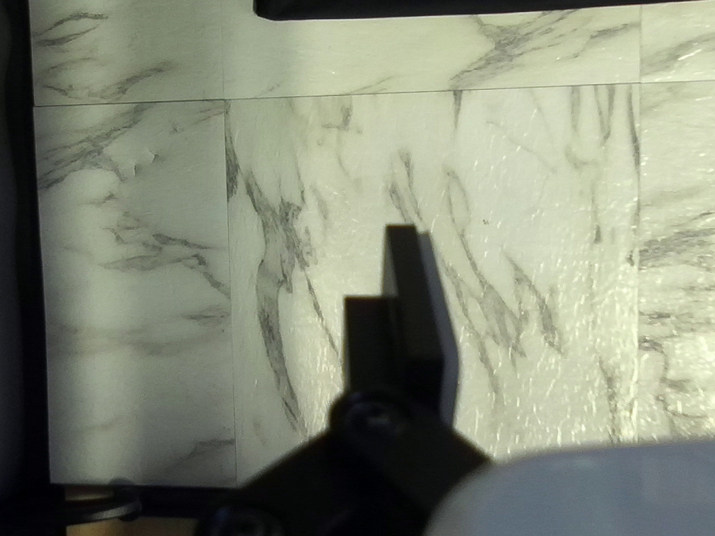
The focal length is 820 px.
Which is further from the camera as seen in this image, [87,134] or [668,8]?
[87,134]

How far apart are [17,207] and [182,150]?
14.4cm

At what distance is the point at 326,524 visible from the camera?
0.309 feet

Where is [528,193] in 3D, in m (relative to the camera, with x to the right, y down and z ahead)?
(0.126, -0.055, 0.617)

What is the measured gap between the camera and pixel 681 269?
61.2cm

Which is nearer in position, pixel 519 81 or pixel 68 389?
pixel 519 81

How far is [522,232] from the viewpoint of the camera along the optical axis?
62.0cm

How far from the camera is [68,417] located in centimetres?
66.5

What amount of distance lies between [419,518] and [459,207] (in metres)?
0.542

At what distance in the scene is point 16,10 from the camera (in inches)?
25.16

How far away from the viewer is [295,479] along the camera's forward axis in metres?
0.100

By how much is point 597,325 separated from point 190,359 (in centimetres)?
31.4

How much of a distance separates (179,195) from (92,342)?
141mm

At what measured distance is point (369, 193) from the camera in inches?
24.71

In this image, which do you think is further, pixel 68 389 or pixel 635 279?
pixel 68 389

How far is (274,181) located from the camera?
63.3 cm

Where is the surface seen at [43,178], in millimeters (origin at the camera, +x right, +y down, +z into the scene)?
(-253, -72, 649)

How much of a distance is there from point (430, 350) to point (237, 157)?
1.784 feet

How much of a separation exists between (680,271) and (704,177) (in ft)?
0.227

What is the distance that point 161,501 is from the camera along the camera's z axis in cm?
65.9

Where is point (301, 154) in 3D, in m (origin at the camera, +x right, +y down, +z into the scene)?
(-0.043, -0.087, 0.629)
